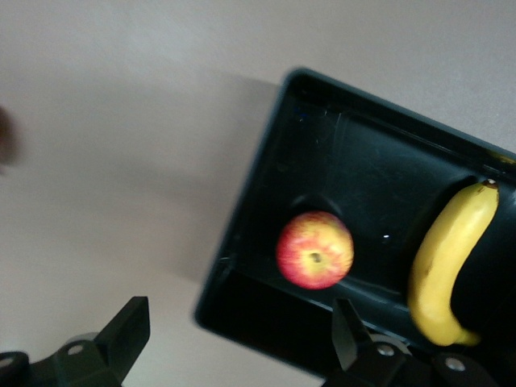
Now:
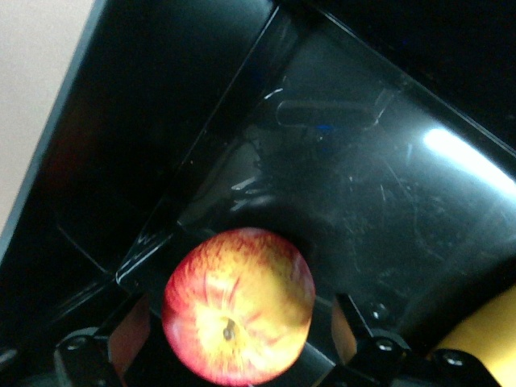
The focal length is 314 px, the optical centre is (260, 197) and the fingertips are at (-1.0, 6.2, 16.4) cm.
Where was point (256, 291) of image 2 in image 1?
[326, 235]
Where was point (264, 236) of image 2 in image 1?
[317, 212]
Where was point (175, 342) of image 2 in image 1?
[290, 273]
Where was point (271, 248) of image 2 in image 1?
[324, 216]
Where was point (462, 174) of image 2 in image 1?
[406, 158]
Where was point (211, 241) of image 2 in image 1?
[292, 222]
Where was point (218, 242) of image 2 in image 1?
[297, 220]
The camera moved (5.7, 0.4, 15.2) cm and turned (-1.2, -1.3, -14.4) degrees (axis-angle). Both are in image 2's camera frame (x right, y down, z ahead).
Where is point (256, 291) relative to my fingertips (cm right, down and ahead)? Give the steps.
In image 1: (326, 235)
Lens distortion: small
With the camera's turn undone = (326, 235) rotated by (1.2, 1.3, 14.4) degrees = (322, 245)
Shift in x = 322 - 256 = 66 px
Pixels from centre = 322 - 260 = 62 px
Depth = (focal length × move right - pixels from centre × move ahead) / shift = (314 × 5.7 - 62 × 15.2) / 66 = (1789.8 - 942.4) / 66 = 847.4 / 66 = 12.8 cm
Right of the camera = (x - centre x) × depth / focal length = (256 - 260) × 12.8 / 314 = -0.2 cm
Down from the camera = (y - centre y) × depth / focal length = (291 - 197) × 12.8 / 314 = 3.8 cm
Offset = (right, down, depth) - fingertips = (-0.2, 3.8, 12.8) - (-1.0, 6.2, 16.4) = (0.8, -2.4, -3.6) cm
Between the fingers? no
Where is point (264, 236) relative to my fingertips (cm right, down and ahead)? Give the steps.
In image 1: (317, 212)
Lens distortion: small
With the camera's turn undone = (317, 212) rotated by (1.2, 1.3, 14.4) degrees = (320, 220)
Shift in x = 320 - 264 = 56 px
Pixels from centre = 320 - 260 = 60 px
Depth = (focal length × move right - pixels from centre × move ahead) / shift = (314 × 5.7 - 60 × 15.2) / 56 = (1789.8 - 912) / 56 = 877.8 / 56 = 15.7 cm
Right of the camera = (x - centre x) × depth / focal length = (264 - 260) × 15.7 / 314 = 0.2 cm
Down from the camera = (y - centre y) × depth / focal length = (236 - 197) × 15.7 / 314 = 1.9 cm
Offset = (right, down, depth) - fingertips = (0.2, 1.9, 15.7) - (-1.0, 6.2, 16.4) = (1.2, -4.3, -0.7) cm
Between the fingers? no
